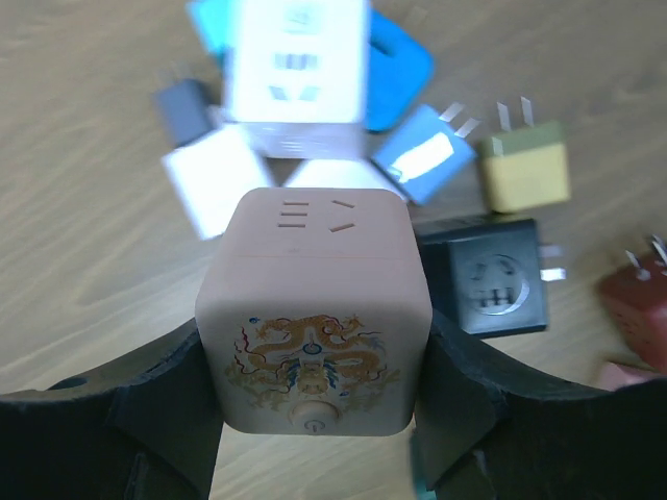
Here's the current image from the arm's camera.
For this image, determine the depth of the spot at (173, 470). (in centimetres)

9.0 cm

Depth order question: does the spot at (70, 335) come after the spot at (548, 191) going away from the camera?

yep

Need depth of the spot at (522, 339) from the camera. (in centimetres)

27.0 cm

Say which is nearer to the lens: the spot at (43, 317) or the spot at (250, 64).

the spot at (250, 64)

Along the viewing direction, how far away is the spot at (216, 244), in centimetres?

28.1 cm

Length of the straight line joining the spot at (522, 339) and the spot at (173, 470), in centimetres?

24.0 cm

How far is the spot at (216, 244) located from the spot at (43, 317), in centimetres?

14.8 cm

